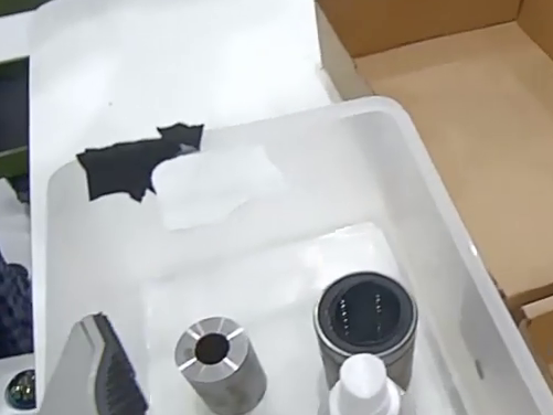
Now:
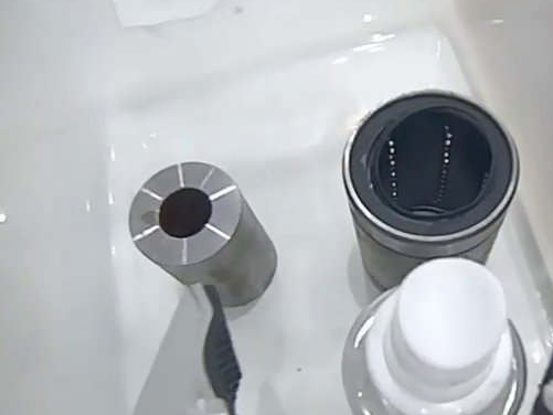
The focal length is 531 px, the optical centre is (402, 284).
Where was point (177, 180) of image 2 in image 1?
[205, 328]
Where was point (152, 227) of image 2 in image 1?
[191, 359]
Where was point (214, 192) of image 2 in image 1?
[228, 334]
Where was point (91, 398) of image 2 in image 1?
out of view
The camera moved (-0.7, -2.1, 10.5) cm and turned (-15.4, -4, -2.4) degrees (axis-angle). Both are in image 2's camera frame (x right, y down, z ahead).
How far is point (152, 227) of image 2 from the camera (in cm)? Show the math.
Same point in image 1: (191, 359)
Lens distortion: small
With the camera's turn undone = (191, 359) rotated by (15.4, 4, 2.4) degrees = (233, 207)
Disparity in x = 233 − 152 = 81 px
Pixels from centre = 233 − 402 = -169 px
Depth = (focal length × move right − pixels from centre × move ahead) ÷ disparity = (531 × (-0.7) − (-169) × 10.5) ÷ 81 = (-371.7 − (-1774.5)) ÷ 81 = 1402.8 ÷ 81 = 17.3 cm
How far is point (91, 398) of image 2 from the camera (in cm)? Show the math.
Same point in image 1: out of view, so can't triangulate
Depth by eye ≈ 20.5 cm
